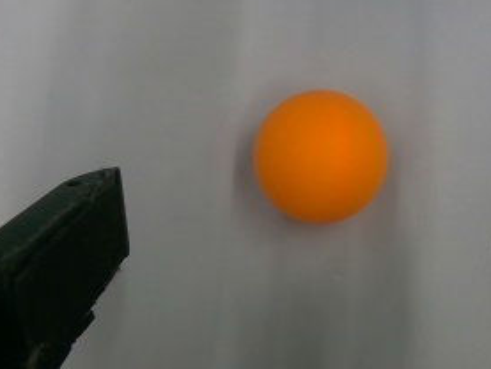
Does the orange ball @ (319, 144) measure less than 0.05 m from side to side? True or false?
True.
